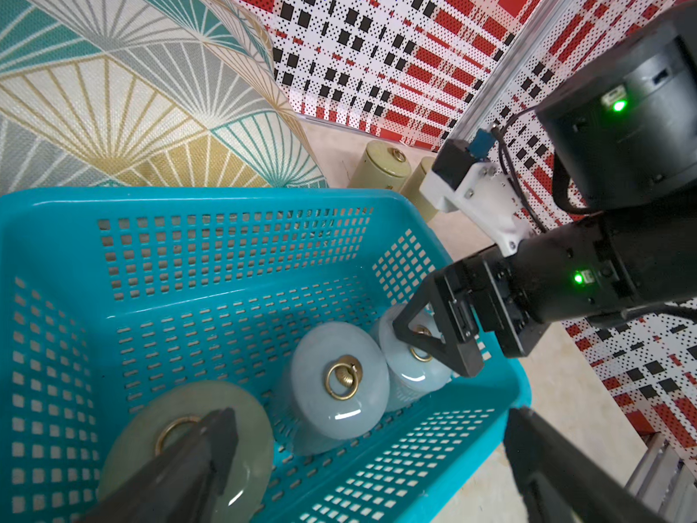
Operator: What is the distance that the fingertips are from the pale grey canister @ 331,393?
Robot: 0.113 m
Operator: Still short of the basket @ 119,295 after the jaws advance 0.08 m straight ahead? (Y/N)
Robot: Y
Operator: Do we move right or left to line up with the basket @ 119,295?
Robot: left
